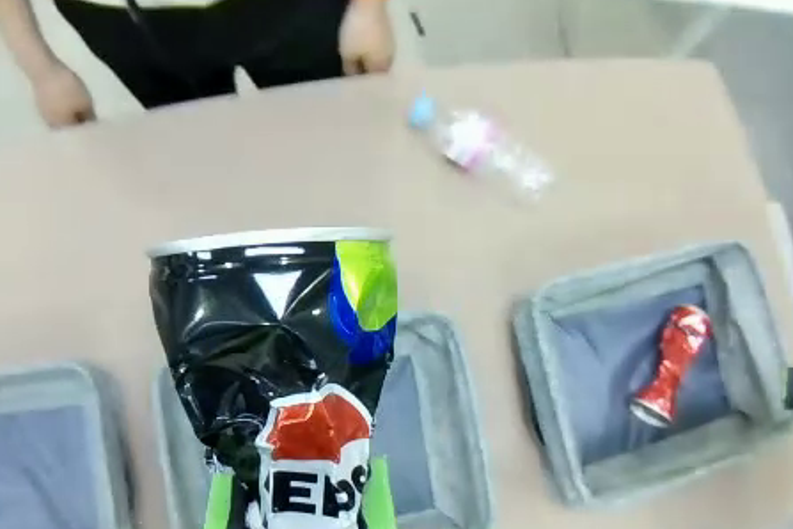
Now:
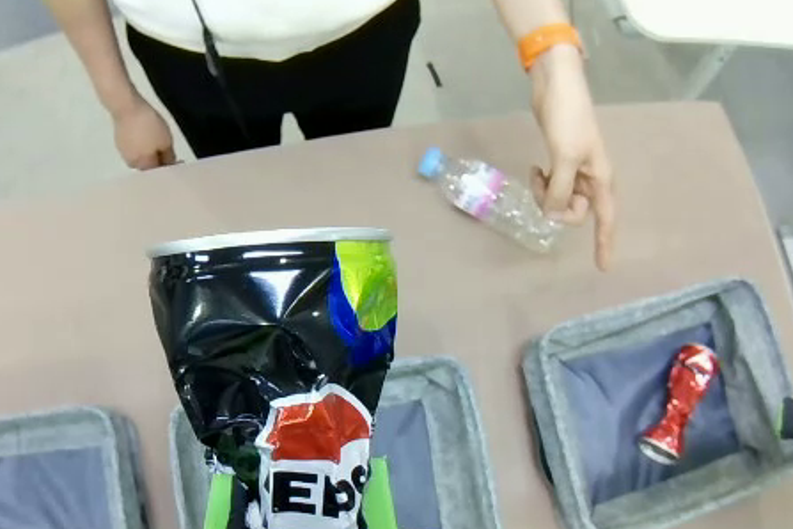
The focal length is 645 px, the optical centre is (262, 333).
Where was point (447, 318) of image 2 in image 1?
[437, 272]
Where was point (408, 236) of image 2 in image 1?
[398, 190]
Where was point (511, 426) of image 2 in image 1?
[502, 384]
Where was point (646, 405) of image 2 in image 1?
[638, 365]
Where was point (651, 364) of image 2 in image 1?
[643, 324]
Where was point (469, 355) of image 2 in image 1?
[459, 310]
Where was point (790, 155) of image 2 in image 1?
[777, 117]
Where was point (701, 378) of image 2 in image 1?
[694, 341]
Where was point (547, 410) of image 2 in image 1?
[539, 369]
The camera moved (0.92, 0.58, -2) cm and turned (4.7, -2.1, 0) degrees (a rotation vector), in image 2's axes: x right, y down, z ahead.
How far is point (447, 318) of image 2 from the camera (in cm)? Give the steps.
In image 1: (437, 272)
Lens distortion: small
Without the rotation = (437, 272) rotated by (-4.7, 2.1, 0) degrees = (462, 325)
Parallax in x = 462 - 447 = 15 px
Pixels from centre = 462 - 262 = 200 px
Depth = (focal length * move right - pixels from centre * move ahead) / parallax = (645 * 0.92 - 200 * (-2)) / 15 = (593.4 - (-400)) / 15 = 993.4 / 15 = 66.2 cm
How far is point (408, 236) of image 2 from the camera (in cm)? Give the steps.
In image 1: (398, 190)
Lens distortion: small
Without the rotation = (398, 190) rotated by (-4.7, 2.1, 0) degrees = (421, 244)
Parallax in x = 421 - 408 = 13 px
Pixels from centre = 421 - 262 = 159 px
Depth = (focal length * move right - pixels from centre * move ahead) / parallax = (645 * 0.92 - 159 * (-2)) / 13 = (593.4 - (-318)) / 13 = 911.4 / 13 = 70.1 cm
